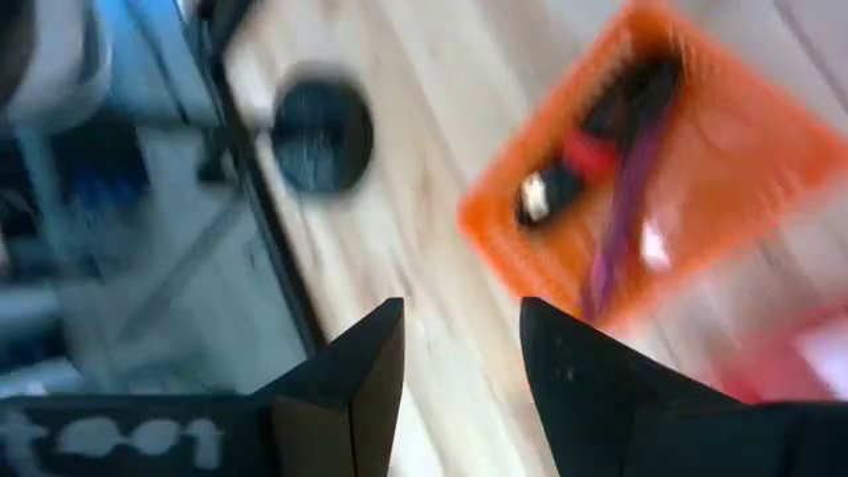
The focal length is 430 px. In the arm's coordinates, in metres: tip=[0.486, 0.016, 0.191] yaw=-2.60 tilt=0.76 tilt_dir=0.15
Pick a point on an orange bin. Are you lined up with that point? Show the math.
Orange bin: at (749, 153)
Where the gripper would land if it went straight down: (661, 255)
Offset right in the image ≈ 0.039 m
Offset up in the image ≈ 0.056 m
Image right, in the arm's axes = (cos(yaw), sin(yaw)) = (cos(-2.60), sin(-2.60)) = (-0.857, -0.516)
Image up, in the arm's axes = (-sin(yaw), cos(yaw)) = (0.516, -0.857)
Move = offset right · image right + offset up · image up = 0.039 · (-0.857, -0.516) + 0.056 · (0.516, -0.857) = (-0.005, -0.068) m
Target = tip + move = (0.486, 0.016) + (-0.005, -0.068) = (0.481, -0.052) m
Distance to move = √((-0.005)² + (-0.068)²) = 0.068 m
Lined up (within 0.02 m)? 0.068 ≥ 0.02, so no
